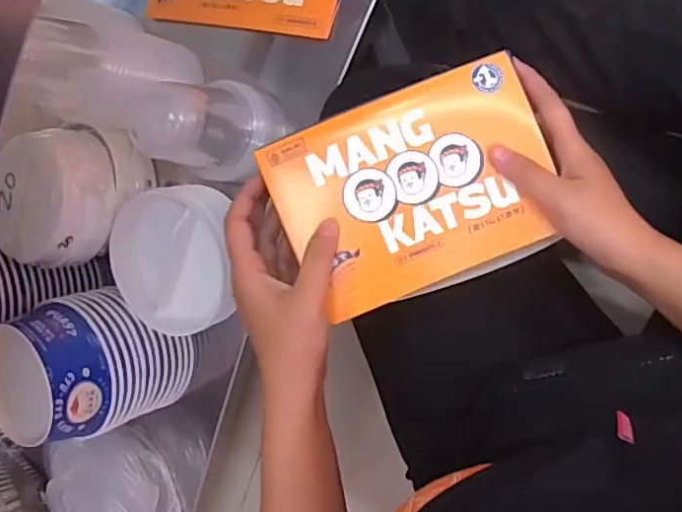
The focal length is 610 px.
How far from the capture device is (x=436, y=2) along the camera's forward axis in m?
0.534

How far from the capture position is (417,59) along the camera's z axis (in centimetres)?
55.3

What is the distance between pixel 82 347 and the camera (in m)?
0.482

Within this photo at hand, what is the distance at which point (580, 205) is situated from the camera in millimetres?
344

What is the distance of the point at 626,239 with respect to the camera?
1.098ft

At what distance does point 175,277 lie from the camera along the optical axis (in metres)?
0.538

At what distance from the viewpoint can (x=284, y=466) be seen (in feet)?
1.245

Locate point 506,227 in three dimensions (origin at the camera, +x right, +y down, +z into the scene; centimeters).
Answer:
(10.6, -1.8, 38.0)

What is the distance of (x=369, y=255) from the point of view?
1.281 ft

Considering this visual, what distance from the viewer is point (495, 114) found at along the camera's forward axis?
1.201ft

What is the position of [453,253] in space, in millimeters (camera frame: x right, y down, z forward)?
(72, -2, 386)
